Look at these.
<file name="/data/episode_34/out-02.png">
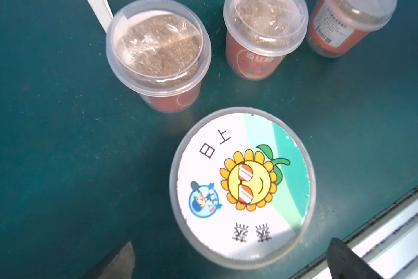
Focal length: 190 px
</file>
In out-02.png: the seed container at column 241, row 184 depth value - 4.2 inches
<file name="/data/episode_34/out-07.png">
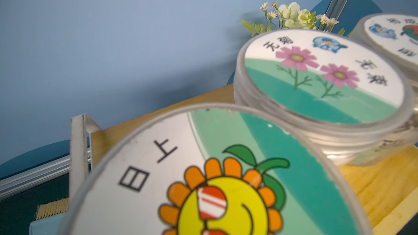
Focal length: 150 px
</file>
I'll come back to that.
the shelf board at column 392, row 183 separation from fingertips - 6.5 inches
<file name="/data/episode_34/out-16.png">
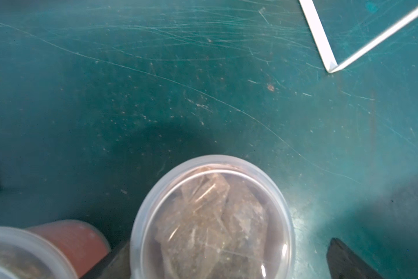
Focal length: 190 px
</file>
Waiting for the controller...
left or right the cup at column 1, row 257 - left
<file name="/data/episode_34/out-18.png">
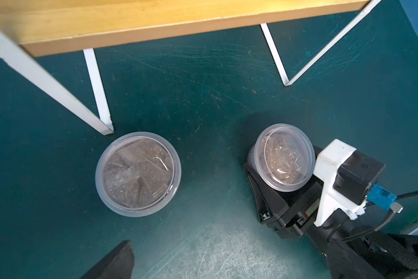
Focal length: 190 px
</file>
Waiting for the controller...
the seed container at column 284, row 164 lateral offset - right by 2.6 inches
